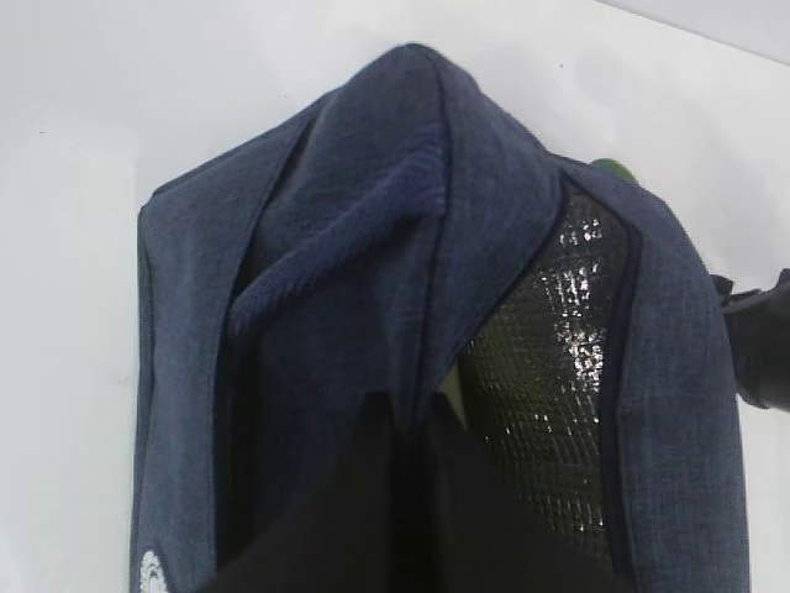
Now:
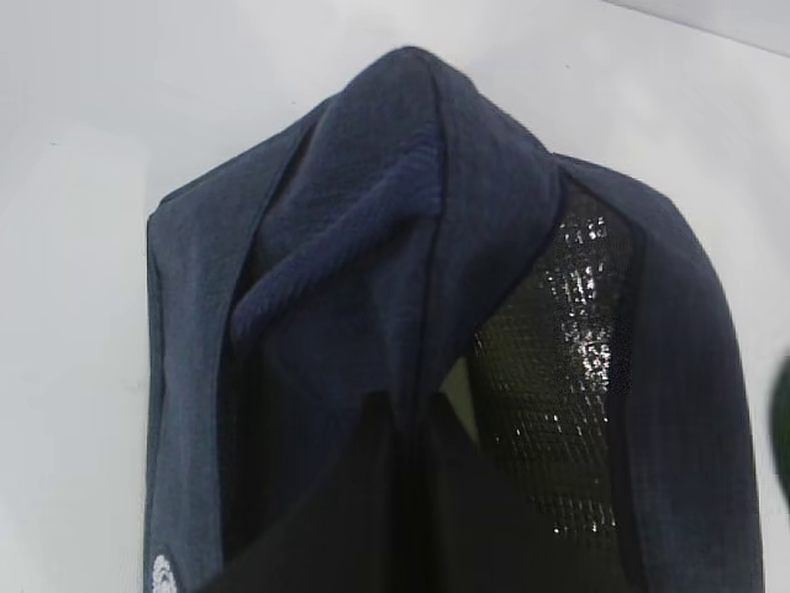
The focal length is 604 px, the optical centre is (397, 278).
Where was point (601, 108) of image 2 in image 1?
[596, 108]
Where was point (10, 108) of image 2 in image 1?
[1, 96]
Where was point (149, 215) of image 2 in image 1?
[141, 207]
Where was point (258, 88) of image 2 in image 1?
[253, 81]
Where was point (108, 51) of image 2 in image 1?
[101, 40]
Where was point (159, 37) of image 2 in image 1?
[154, 28]
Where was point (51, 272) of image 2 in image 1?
[40, 263]
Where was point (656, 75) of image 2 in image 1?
[650, 77]
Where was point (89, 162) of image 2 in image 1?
[81, 153]
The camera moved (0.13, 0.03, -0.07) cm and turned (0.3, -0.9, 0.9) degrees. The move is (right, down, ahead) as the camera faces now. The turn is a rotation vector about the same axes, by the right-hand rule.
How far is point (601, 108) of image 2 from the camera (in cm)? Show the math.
Same point in image 1: (596, 108)
Lens distortion: small
With the camera's turn undone = (596, 108) rotated by (-0.3, 0.9, -0.9) degrees = (604, 107)
Parallax in x = 604 - 601 = 3 px, too small to triangulate
Depth by eye ~ 36.7 cm
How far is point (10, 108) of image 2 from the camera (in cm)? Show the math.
Same point in image 1: (1, 96)
Lens distortion: small
With the camera's turn undone = (1, 96) rotated by (-0.3, 0.9, -0.9) degrees = (12, 107)
Parallax in x = 12 - 10 = 2 px, too small to triangulate
Depth by eye ~ 25.5 cm
